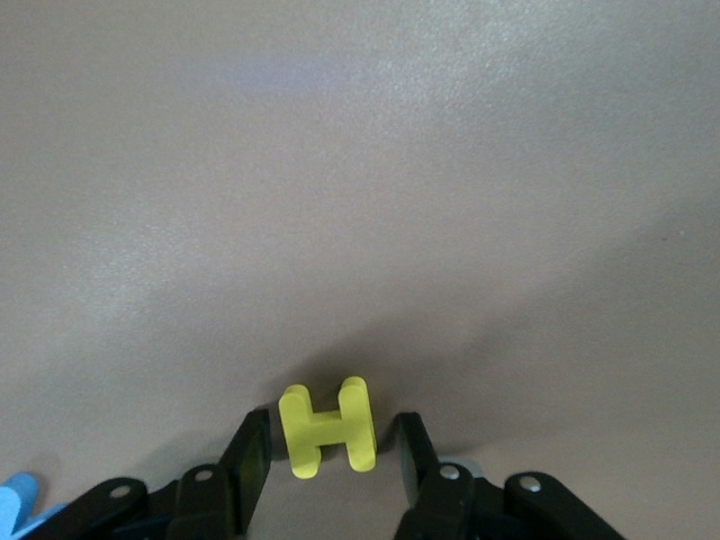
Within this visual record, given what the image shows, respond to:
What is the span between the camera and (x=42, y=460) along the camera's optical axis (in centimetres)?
16.1

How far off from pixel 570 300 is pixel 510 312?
2.0cm

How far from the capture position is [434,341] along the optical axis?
0.482 ft

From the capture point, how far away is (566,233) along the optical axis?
139 mm

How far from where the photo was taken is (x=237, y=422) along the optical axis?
15.5cm

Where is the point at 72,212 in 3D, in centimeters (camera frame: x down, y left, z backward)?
(-2.0, 9.7, -14.5)

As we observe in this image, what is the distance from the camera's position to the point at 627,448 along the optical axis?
0.150 metres

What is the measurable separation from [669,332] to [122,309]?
186 mm

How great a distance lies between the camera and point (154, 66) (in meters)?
0.136

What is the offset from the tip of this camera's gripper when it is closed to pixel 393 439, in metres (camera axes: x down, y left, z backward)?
(-0.001, -0.022, 0.010)

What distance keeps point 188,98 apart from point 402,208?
76mm

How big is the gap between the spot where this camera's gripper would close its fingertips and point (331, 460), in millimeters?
11

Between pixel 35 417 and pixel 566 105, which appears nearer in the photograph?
pixel 566 105

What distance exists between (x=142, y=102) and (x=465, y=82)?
0.102m

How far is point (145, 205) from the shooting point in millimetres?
144

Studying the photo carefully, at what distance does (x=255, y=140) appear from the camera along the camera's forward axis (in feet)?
0.455

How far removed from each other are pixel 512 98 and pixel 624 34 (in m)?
0.037

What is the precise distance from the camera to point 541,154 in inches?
5.34

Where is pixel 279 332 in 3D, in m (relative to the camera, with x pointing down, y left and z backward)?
(0.021, 0.028, -0.149)

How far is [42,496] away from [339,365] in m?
0.126

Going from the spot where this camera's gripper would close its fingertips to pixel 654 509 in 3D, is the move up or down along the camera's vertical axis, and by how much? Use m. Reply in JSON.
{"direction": "down", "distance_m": 0.025}

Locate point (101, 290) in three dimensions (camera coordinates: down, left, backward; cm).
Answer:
(0.7, 9.0, -14.9)

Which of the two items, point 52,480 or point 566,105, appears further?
point 52,480

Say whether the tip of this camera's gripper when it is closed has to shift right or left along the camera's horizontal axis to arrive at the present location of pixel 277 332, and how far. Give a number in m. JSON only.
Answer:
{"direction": "left", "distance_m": 0.018}
